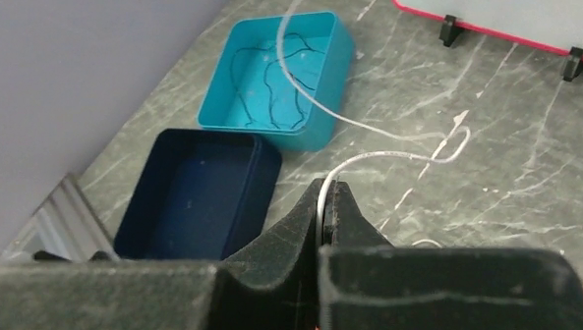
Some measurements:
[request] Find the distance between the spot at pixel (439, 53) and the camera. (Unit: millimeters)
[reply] About 520 mm.
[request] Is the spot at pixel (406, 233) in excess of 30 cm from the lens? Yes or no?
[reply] Yes
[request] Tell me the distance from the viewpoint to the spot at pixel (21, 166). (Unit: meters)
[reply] Maybe 0.737 m.
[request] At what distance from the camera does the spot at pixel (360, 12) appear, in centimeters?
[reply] Roughly 61.4 cm from the viewpoint.
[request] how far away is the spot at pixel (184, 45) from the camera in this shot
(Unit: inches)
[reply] Around 31.3 in.
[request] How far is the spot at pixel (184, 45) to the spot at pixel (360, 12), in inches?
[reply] Looks like 13.7 in.
